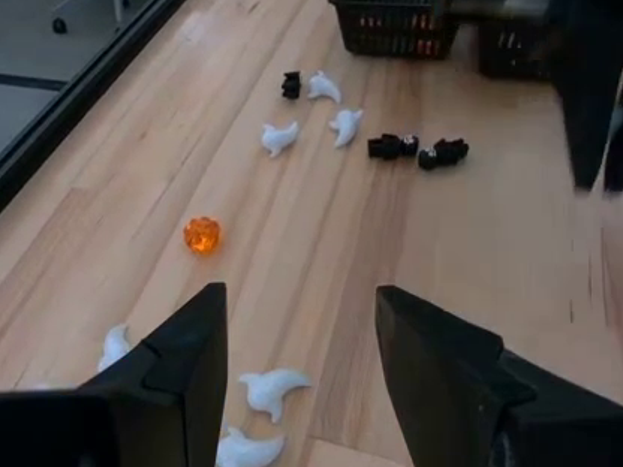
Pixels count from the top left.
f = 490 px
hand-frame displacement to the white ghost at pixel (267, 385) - Left by 2 cm, down by 10 cm and forward by 10 cm
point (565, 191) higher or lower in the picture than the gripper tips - Higher
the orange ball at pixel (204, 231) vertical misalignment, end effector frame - Down by 5 cm
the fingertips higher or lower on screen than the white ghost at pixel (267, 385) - Higher
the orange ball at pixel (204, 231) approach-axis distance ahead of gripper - 18 cm
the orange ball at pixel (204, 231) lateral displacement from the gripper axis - Left by 6 cm
